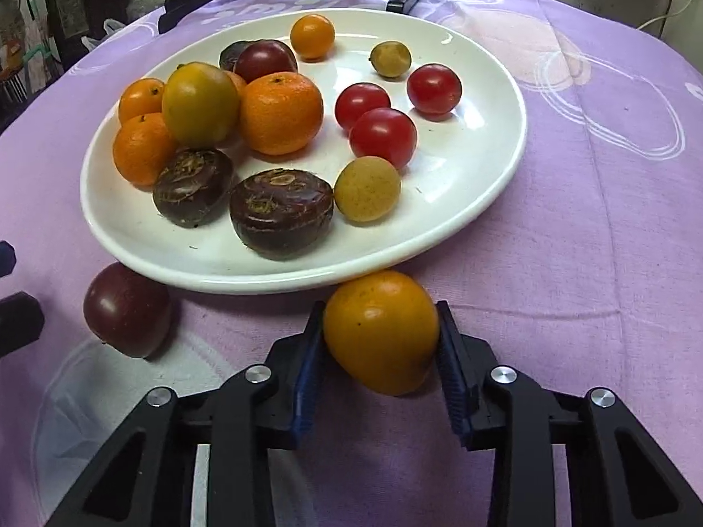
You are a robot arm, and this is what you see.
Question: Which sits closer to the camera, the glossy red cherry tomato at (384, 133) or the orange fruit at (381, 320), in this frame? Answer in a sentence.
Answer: Between the glossy red cherry tomato at (384, 133) and the orange fruit at (381, 320), the one that comes first in depth is the orange fruit.

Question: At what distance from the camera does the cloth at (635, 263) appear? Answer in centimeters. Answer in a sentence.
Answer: The cloth at (635, 263) is at a depth of 13.7 cm.

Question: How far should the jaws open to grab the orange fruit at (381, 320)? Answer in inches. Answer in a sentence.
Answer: The breadth of the orange fruit at (381, 320) is about 1.4 in.

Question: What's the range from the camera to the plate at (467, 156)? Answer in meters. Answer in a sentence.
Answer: In this image, the depth of the plate at (467, 156) is roughly 0.164 m.

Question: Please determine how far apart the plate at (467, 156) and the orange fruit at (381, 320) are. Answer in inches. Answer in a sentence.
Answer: Measured in 3D, the distance from the plate at (467, 156) to the orange fruit at (381, 320) is 4.1 in.

